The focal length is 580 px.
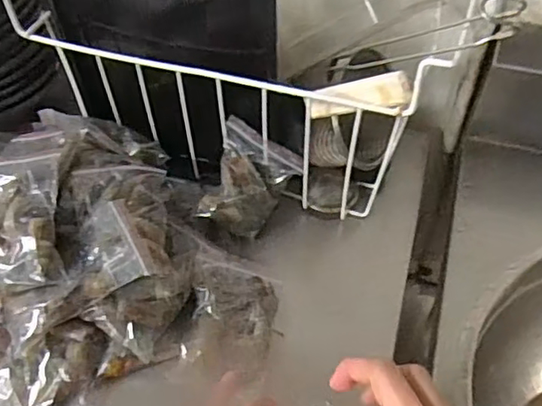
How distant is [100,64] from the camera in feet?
2.020

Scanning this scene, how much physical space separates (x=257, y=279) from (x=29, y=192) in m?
0.242

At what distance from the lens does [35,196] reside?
1.782 ft

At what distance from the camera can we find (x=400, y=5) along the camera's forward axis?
1.900ft

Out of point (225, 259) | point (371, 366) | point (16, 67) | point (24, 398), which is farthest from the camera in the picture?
point (16, 67)

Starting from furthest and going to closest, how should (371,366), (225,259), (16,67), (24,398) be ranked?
(16,67)
(225,259)
(24,398)
(371,366)

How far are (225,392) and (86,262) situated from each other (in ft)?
0.568

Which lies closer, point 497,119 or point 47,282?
point 47,282

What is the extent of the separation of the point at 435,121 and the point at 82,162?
1.547ft

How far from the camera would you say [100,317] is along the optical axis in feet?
1.717

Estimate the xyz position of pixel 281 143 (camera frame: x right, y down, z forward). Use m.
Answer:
(0.011, -0.064, 0.631)

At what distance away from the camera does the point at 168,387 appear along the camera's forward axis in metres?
0.524

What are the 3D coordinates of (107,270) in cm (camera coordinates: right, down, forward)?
(-15.0, 6.2, 52.5)

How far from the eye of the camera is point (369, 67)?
0.602 meters

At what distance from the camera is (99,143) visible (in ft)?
2.095

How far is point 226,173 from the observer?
2.081 feet

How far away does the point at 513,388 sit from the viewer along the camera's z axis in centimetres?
51.1

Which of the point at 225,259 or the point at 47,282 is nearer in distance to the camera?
the point at 47,282

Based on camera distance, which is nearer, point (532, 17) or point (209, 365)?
point (209, 365)

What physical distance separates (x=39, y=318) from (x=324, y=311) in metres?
0.447

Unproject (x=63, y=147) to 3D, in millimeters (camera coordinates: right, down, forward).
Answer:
(-224, -60, 619)

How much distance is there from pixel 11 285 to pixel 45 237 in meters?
0.052

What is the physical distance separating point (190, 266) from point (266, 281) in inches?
3.30
